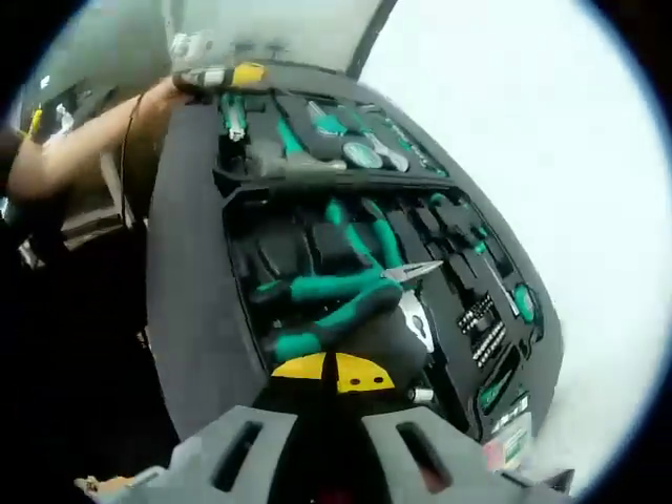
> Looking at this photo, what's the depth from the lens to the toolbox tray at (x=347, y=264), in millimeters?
175 millimeters.
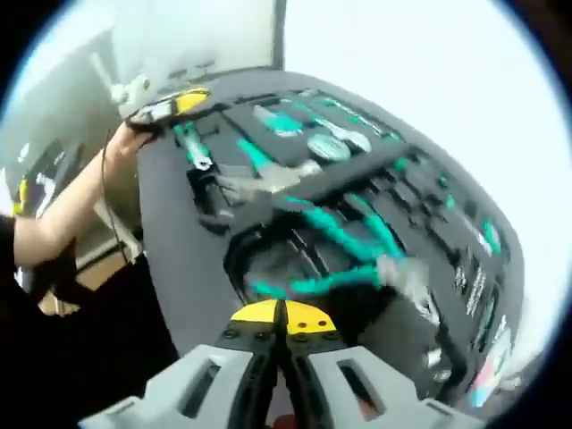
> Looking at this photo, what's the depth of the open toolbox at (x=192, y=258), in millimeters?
164 millimeters.
